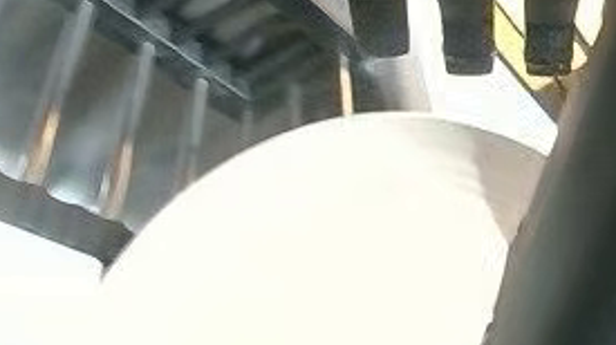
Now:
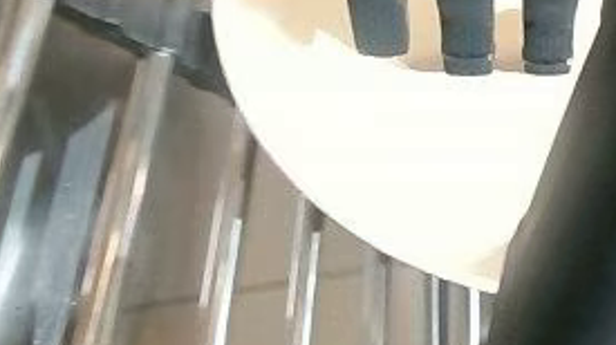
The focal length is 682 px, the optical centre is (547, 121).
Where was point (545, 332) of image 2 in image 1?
on the gripper
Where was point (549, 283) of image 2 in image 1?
on the gripper
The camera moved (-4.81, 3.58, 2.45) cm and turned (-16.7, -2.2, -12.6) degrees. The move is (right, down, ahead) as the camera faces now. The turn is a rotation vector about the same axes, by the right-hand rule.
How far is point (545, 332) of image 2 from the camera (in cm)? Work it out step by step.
Same point in image 1: it moves with the camera, so can't triangulate
Depth by eye ≈ 6.3 cm
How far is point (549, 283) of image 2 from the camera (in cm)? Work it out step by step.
Same point in image 1: it moves with the camera, so can't triangulate
Depth by eye ≈ 6.3 cm
